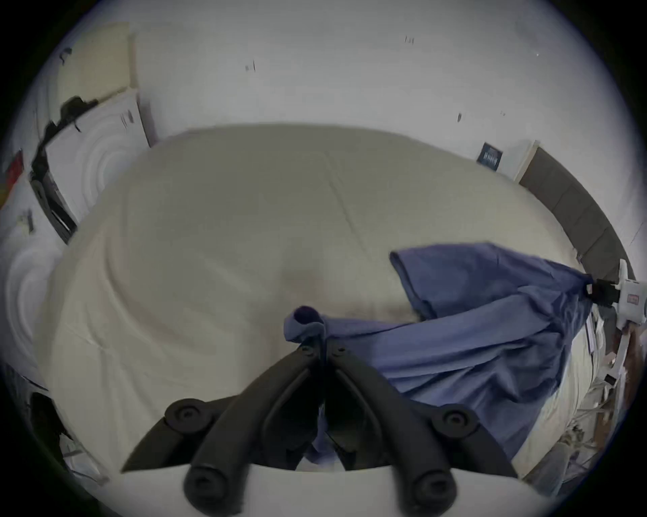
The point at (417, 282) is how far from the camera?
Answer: 0.225 meters
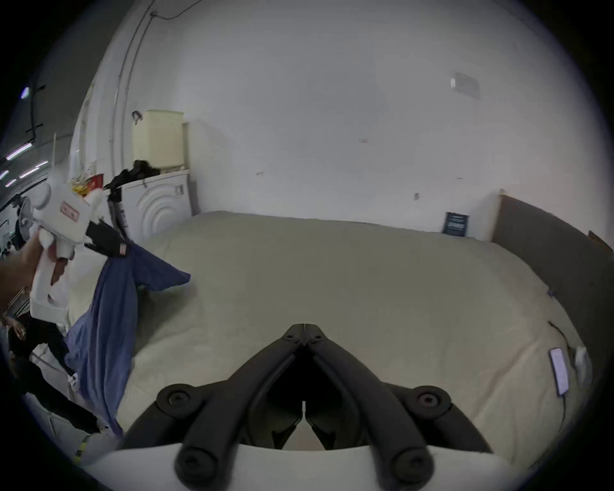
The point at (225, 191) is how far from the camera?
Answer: 1.231 meters
